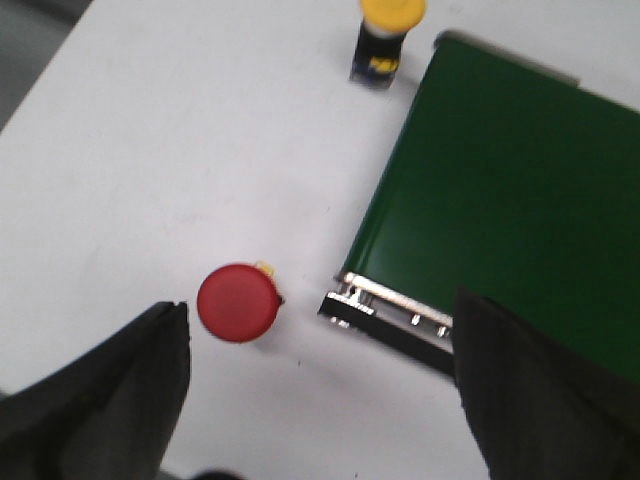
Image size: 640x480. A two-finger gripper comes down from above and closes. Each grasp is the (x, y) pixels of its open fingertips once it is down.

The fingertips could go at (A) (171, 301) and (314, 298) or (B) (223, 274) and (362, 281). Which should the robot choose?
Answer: A

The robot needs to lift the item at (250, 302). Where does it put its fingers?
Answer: [[212, 356], [271, 257]]

